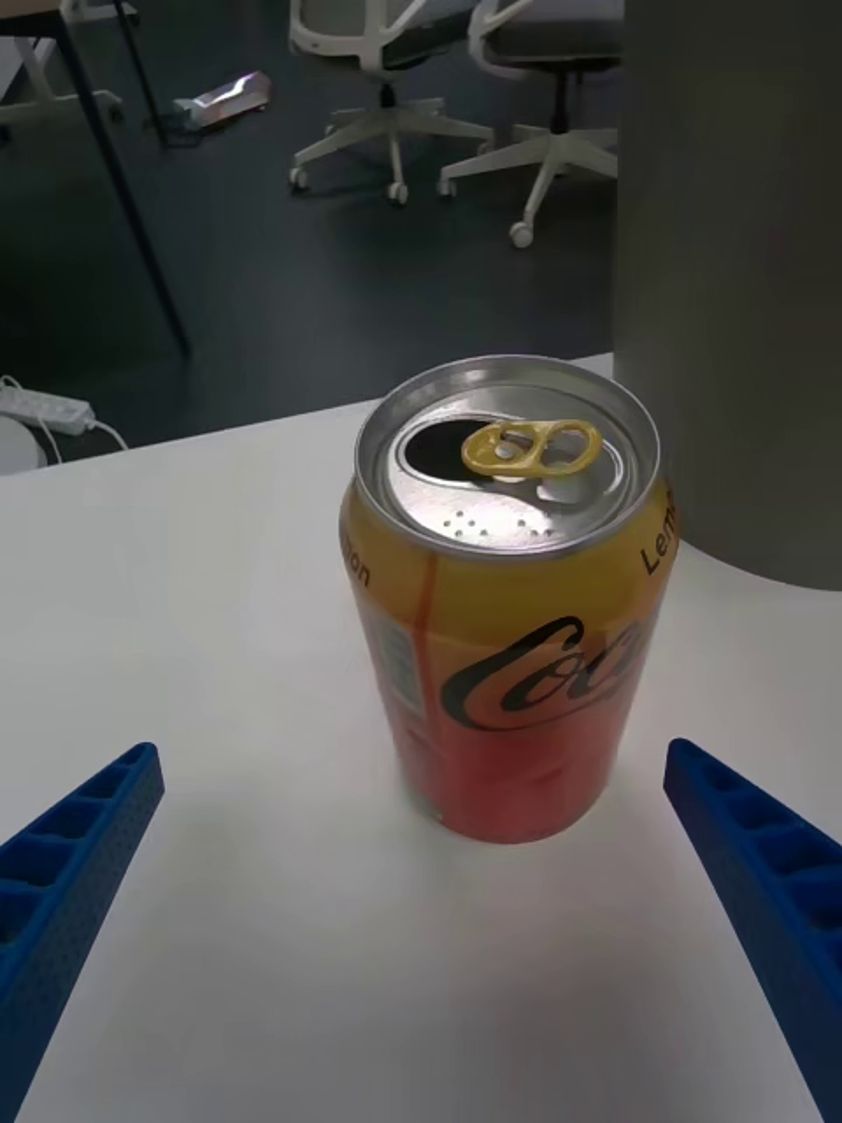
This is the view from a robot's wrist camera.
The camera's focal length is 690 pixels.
Operator: Quick check: width of the can in cm? A rough figure will do.
Robot: Approx. 6 centimeters
